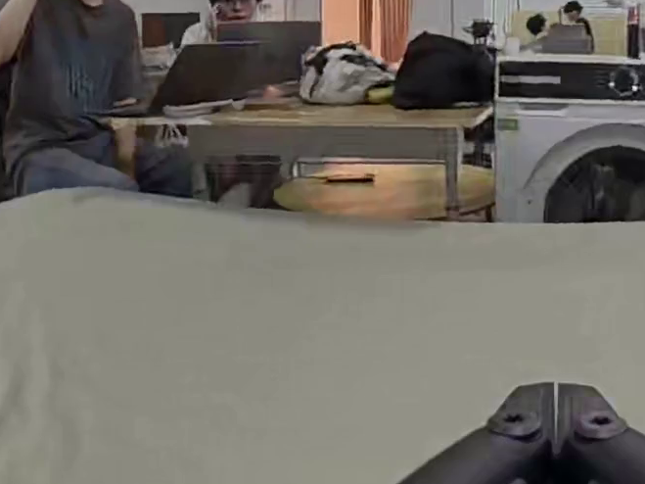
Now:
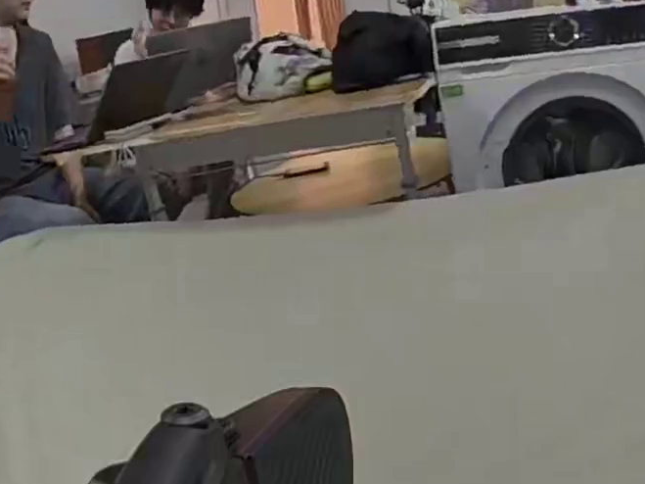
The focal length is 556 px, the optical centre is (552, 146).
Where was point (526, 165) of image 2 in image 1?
[568, 205]
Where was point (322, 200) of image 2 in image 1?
[364, 209]
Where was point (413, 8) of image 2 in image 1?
[477, 37]
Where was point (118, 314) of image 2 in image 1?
[155, 280]
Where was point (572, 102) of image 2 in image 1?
[620, 152]
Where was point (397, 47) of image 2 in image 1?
[459, 73]
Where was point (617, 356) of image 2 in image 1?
[636, 393]
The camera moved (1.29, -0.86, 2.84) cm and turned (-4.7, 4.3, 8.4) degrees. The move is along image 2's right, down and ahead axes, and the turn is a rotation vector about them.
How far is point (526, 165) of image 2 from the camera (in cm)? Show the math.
Same point in image 1: (568, 205)
Lens distortion: small
Corrected for the turn = (568, 205) rotated by (4.7, -4.3, -8.4) degrees = (531, 159)
Shift in y = 159 - 165 = -6 px, too small to triangulate
Depth ≈ 130.0 cm
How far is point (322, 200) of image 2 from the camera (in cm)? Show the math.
Same point in image 1: (364, 209)
Lens distortion: too large to triangulate
Depth ≈ 139.8 cm
